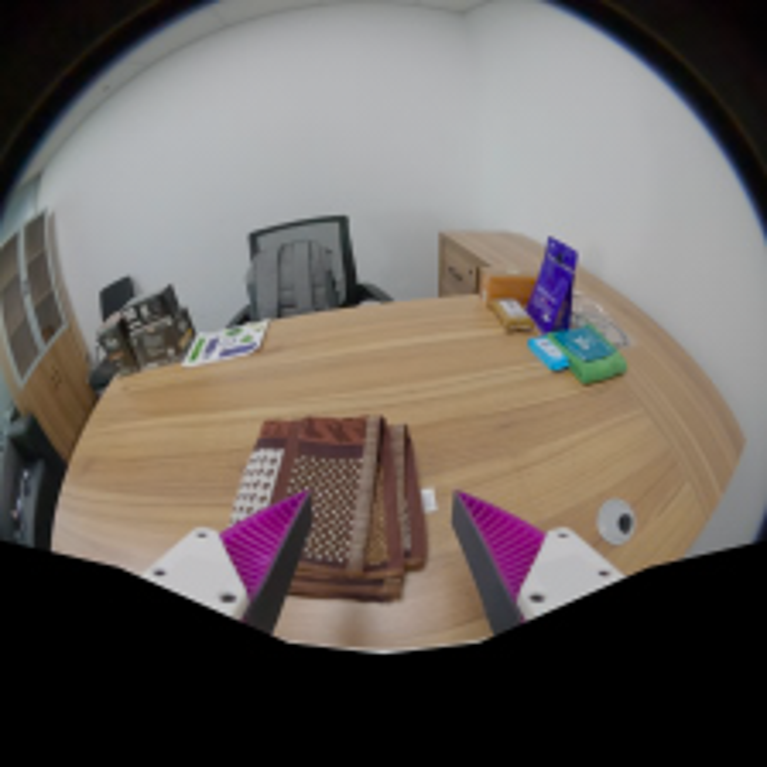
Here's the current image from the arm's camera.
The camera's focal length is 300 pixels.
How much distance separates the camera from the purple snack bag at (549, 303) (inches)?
Roughly 21 inches
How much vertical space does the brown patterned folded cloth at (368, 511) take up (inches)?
Roughly 2 inches
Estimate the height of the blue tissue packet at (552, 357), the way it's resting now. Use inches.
Roughly 1 inch
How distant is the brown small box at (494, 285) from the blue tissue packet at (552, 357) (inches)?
Roughly 10 inches
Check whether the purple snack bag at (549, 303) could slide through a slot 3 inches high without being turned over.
No
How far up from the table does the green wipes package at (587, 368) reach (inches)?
Roughly 1 inch
